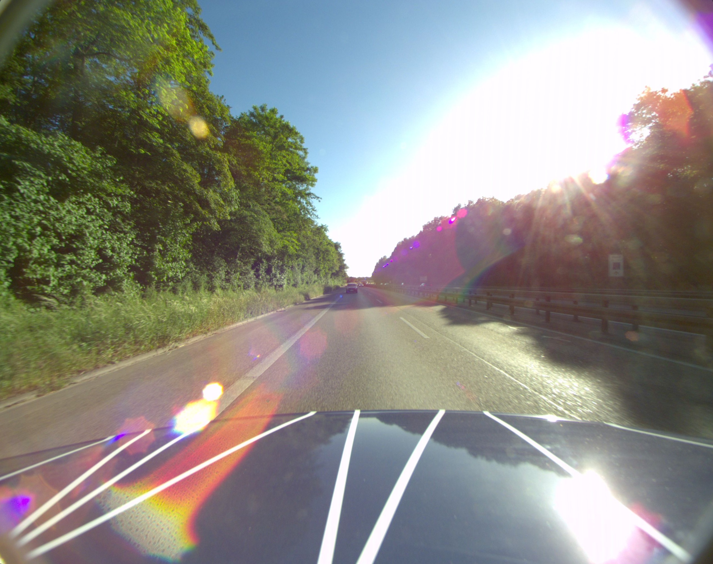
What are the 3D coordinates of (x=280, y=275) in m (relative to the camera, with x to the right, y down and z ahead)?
(-8.27, -1.01, 26.87)

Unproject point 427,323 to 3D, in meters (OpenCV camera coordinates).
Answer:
(2.64, 1.49, 9.55)

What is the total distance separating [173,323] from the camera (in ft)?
23.1

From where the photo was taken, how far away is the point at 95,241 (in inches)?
326

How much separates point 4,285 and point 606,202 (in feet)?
122

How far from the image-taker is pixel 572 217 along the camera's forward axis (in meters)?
23.5

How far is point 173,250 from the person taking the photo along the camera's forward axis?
36.2 feet

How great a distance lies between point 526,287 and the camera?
98.7ft

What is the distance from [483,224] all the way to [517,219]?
580 cm

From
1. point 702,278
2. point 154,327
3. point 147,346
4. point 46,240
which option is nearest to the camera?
point 147,346

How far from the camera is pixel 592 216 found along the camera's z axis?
23311mm

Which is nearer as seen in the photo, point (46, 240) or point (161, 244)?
point (46, 240)

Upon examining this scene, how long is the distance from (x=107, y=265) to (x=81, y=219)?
279 cm

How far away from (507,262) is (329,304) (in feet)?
97.3

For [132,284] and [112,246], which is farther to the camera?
[132,284]

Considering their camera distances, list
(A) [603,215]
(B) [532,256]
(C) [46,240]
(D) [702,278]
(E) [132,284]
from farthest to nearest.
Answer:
(B) [532,256]
(A) [603,215]
(D) [702,278]
(E) [132,284]
(C) [46,240]

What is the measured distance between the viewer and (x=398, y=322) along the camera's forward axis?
33.2 feet

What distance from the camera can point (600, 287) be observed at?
2138cm

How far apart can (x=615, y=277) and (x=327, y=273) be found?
56286 millimetres

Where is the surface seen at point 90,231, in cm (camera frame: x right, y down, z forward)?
(-836, -167, 783)

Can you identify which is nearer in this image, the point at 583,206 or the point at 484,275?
the point at 583,206

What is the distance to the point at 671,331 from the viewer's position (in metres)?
5.03

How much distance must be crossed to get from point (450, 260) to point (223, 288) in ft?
167
